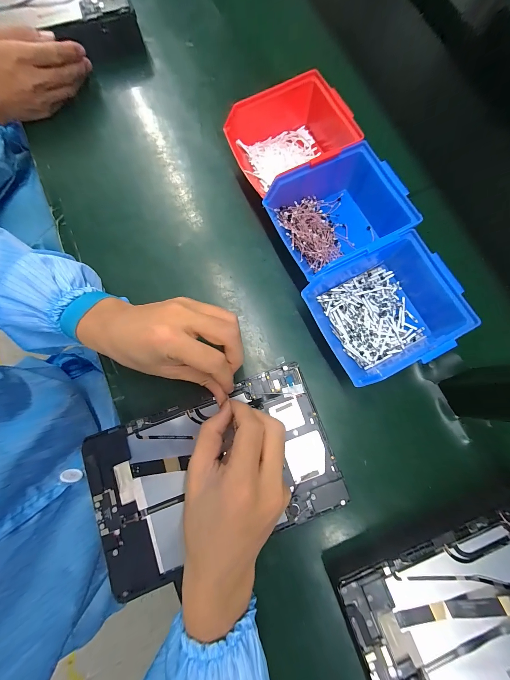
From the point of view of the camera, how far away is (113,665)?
797 mm

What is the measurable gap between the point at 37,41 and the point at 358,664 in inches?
31.17

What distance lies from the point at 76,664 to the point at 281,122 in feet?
5.040

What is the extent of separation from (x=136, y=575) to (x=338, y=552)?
0.647 ft

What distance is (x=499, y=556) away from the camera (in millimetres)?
249

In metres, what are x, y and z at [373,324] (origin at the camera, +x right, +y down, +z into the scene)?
(0.145, -0.018, 0.312)

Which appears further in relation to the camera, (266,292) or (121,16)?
(121,16)

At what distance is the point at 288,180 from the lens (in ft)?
0.971

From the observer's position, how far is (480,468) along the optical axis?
276 millimetres

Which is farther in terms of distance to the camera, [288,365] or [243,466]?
[288,365]

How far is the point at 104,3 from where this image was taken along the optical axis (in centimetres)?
36.5

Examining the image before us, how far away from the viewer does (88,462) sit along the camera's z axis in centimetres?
25.8

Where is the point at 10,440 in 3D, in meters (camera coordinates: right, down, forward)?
(-0.223, 0.091, 0.234)

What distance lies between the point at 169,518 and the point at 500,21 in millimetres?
872

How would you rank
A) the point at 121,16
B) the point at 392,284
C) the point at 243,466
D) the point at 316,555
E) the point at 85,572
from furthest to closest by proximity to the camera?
the point at 121,16 → the point at 392,284 → the point at 316,555 → the point at 85,572 → the point at 243,466

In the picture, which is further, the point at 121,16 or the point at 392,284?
the point at 121,16

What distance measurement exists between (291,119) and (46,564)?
56.1cm

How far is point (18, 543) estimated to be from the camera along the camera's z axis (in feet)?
0.666

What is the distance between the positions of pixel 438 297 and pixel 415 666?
360 mm

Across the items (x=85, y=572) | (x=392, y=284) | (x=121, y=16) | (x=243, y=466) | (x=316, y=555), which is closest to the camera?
(x=243, y=466)

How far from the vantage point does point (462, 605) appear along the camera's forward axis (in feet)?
0.783

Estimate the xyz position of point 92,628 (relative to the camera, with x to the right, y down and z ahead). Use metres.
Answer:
(-0.208, 0.370, 0.329)

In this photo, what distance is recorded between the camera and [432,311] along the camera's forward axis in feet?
1.019
